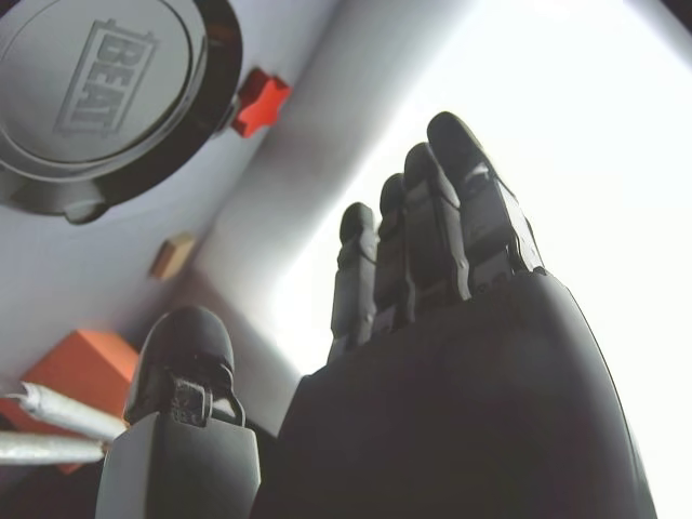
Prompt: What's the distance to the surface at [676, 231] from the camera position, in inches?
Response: 13.1in

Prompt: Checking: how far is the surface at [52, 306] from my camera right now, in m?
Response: 0.293m

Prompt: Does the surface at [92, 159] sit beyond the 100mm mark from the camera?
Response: yes

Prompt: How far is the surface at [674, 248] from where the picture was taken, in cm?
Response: 34.1cm

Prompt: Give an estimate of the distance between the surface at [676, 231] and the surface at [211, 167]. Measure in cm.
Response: 44.4cm

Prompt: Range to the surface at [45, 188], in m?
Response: 0.190m

